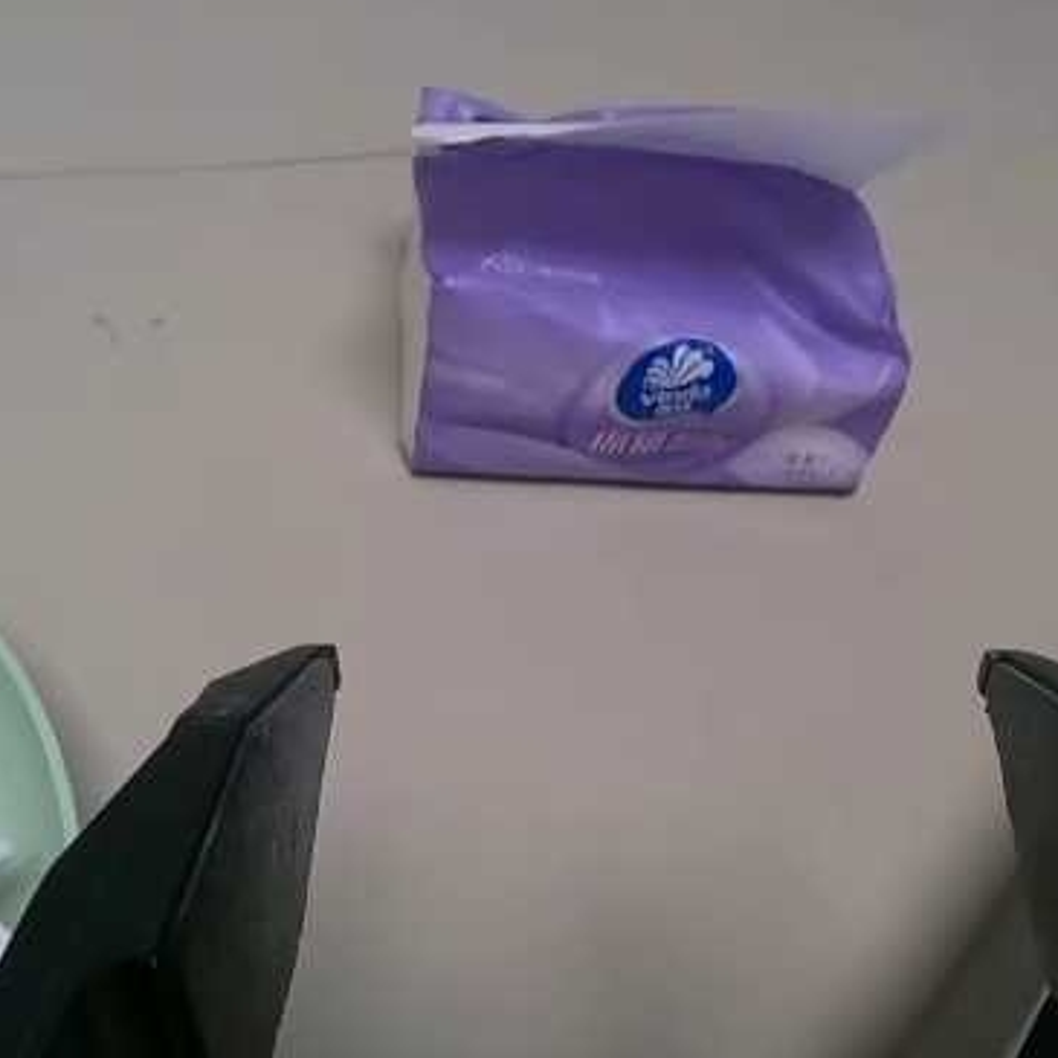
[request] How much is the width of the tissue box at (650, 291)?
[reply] The tissue box at (650, 291): about 11.2 centimeters.
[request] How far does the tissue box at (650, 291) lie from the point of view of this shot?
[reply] It's about 24.8 centimeters away.
